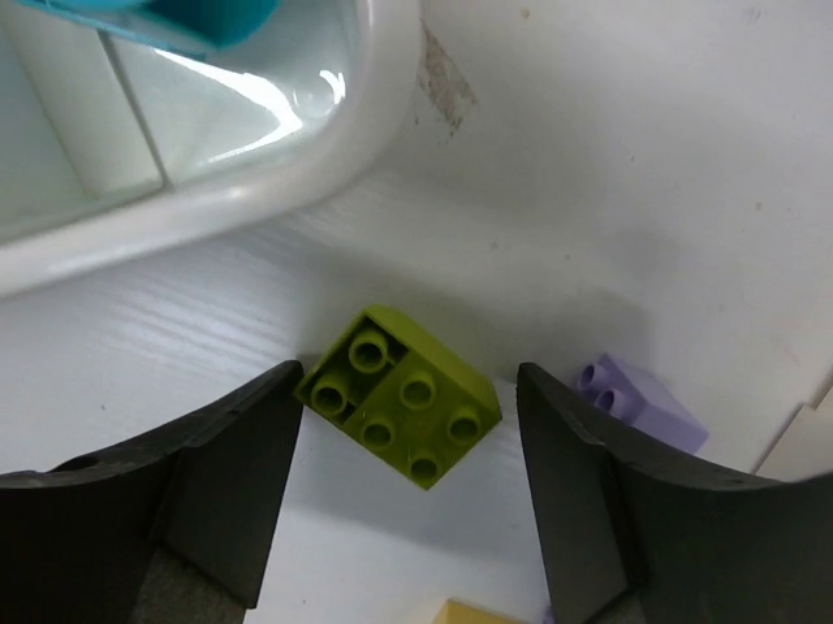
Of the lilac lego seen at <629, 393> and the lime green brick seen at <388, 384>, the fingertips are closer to the lime green brick.
